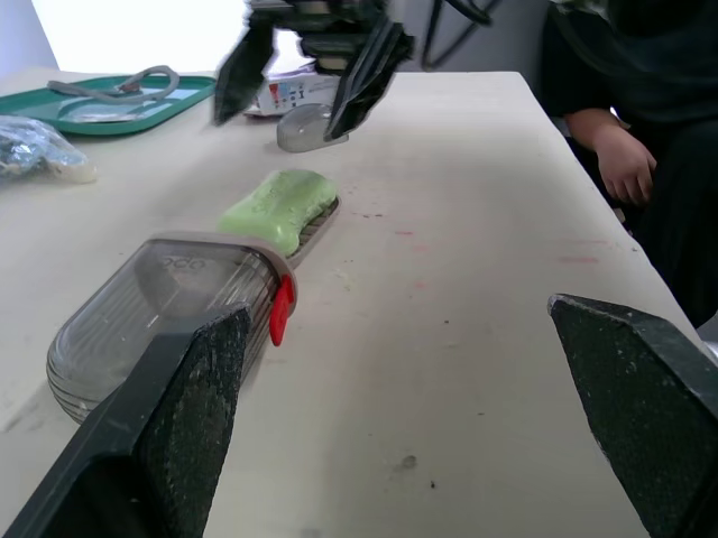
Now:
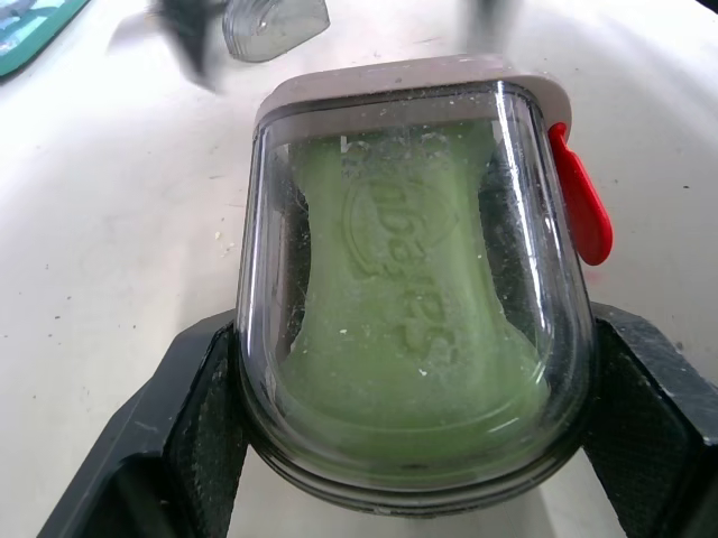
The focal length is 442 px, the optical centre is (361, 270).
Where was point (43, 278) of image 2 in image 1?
[120, 238]
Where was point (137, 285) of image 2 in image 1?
hidden
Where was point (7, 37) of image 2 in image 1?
[143, 112]
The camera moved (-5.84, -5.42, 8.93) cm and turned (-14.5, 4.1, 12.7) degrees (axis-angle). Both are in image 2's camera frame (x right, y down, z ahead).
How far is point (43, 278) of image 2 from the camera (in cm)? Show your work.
In image 1: (120, 238)
Lens distortion: small
Without the rotation = (120, 238) rotated by (14.5, -4.1, -12.7) degrees = (53, 181)
Shift in y = 181 − 278 = -97 px
Pixels from centre = 181 − 270 = -89 px
Depth = (focal length × move down − pixels from centre × move ahead) ÷ shift = (442 × (-5.42) − (-89) × 8.93) ÷ (-97) = (-2395.64 − (-794.77)) ÷ (-97) = -1600.87 ÷ (-97) = 16.5 cm
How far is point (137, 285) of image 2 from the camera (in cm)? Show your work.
In image 1: hidden, so can't triangulate
Depth ≈ 15.8 cm
